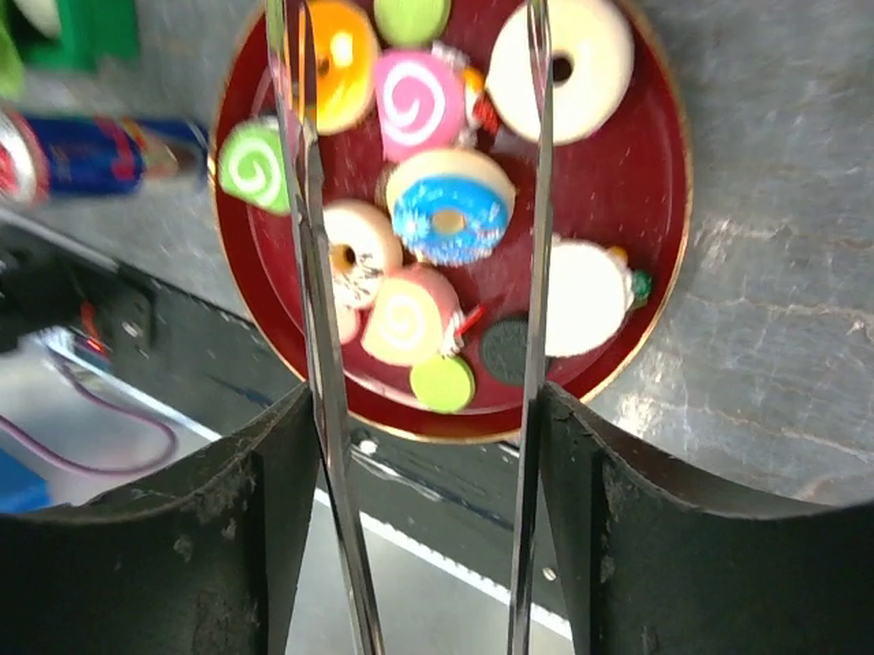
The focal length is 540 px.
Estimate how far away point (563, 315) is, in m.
0.28
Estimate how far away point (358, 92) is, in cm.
29.7
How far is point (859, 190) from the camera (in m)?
0.25
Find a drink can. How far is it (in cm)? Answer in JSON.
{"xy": [56, 157], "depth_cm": 28.4}
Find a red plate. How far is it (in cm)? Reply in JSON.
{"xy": [623, 180], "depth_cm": 28.7}
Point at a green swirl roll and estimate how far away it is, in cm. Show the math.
Position in the image: (250, 157)
Opposite edges: (244, 123), (255, 206)
Size in the image = sqrt((255 - 244)**2 + (206 - 123)**2) = 84 px
Real size ~ 5.0 cm
Distance from the camera = focal length * real size / size in the image = 540 * 5.0 / 84 = 32.1 cm
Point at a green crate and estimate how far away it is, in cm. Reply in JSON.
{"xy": [99, 27], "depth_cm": 35.8}
